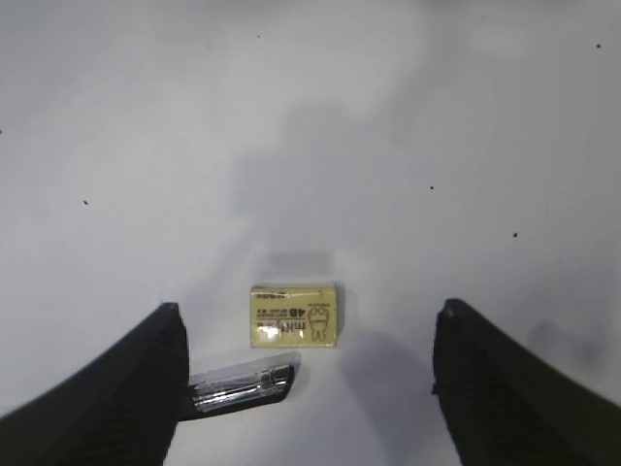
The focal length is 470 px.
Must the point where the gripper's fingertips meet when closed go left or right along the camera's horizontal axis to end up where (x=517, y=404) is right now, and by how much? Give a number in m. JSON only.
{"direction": "right", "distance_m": 0.034}

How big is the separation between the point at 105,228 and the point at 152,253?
0.071 ft

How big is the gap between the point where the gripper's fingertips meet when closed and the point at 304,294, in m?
0.05

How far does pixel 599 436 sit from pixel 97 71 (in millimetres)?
198

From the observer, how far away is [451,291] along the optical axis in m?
0.18

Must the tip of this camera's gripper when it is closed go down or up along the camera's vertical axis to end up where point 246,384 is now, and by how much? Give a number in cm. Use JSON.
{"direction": "down", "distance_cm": 3.9}

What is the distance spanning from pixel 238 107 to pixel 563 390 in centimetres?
14.9

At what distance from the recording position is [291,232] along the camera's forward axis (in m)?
0.19

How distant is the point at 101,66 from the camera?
19.1 cm

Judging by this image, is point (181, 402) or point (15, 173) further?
point (15, 173)

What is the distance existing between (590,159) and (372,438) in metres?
0.13

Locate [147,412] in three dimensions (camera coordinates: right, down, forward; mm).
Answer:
(-32, 38, 93)

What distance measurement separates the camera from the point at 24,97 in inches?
7.61

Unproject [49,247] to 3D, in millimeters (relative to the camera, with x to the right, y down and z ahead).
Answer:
(-105, 13, 192)

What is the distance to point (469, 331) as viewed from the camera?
0.10 metres

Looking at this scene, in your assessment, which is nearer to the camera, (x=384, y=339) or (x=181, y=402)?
(x=181, y=402)

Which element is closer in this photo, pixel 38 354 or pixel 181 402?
pixel 181 402

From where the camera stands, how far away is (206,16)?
189 millimetres

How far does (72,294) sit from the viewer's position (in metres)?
0.19

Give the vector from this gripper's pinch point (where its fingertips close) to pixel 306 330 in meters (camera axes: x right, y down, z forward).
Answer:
(-0.001, 0.017, 0.052)

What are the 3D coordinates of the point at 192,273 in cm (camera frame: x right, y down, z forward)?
(-4.7, 2.3, 18.8)

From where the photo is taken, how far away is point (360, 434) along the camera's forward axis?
0.18 meters

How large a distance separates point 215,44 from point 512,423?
0.17 metres

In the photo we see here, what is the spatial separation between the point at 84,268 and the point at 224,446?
89mm

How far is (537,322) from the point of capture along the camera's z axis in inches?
7.04
